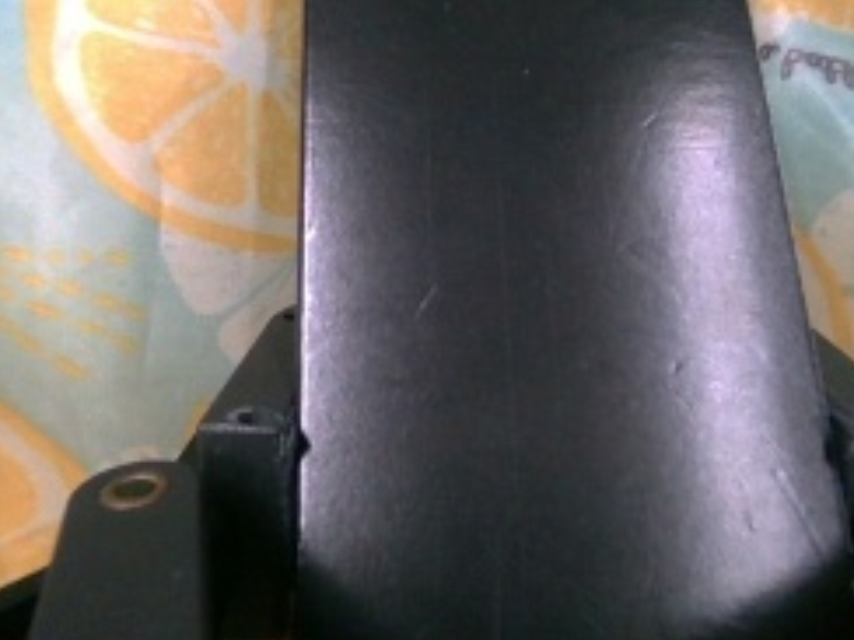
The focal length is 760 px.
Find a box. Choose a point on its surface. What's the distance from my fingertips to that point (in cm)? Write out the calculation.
Where the fingertips would meet: at (517, 341), depth ≈ 11.2 cm
Box: at (540, 229), depth ≈ 8.1 cm
Ahead = object depth - fingertip depth = 8.1 - 11.2 = -3.1 cm
Right of the fingertips ≈ 0.0 cm
Down from the fingertips ≈ -1.4 cm
Total distance = √(ahead² + right² + down²) = √((-3.1)² + 0.0² + (-1.4)²) = 3.4 cm
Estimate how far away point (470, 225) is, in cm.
8.1
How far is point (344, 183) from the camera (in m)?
0.083
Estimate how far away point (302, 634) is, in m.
0.068
